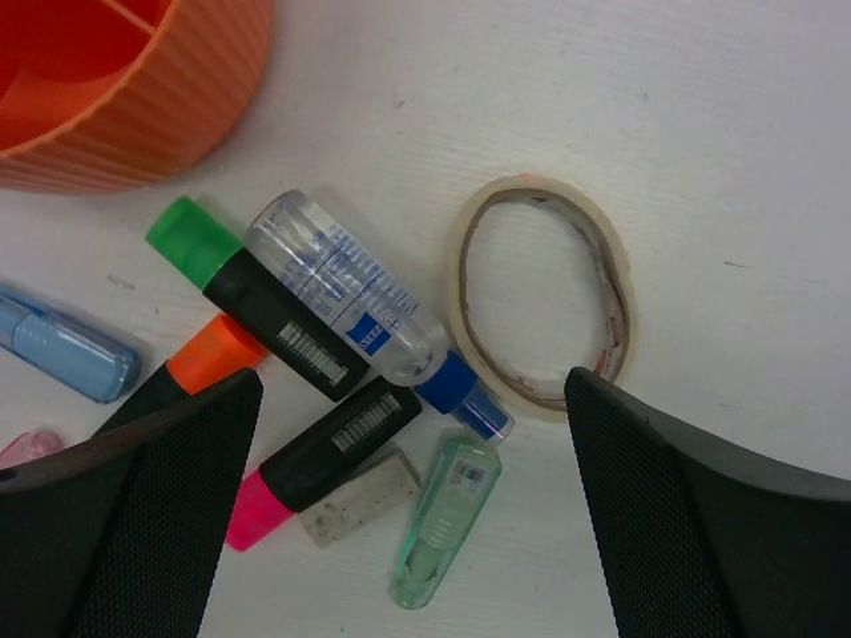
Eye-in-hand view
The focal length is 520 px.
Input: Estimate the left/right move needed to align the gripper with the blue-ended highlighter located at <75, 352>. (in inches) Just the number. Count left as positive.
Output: 5.6
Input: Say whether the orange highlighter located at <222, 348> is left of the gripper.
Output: Yes.
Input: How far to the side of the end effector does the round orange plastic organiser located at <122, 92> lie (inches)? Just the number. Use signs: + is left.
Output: 2.8
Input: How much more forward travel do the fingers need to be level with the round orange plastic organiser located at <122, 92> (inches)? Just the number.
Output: 2.0
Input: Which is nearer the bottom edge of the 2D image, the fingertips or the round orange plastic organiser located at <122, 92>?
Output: The fingertips.
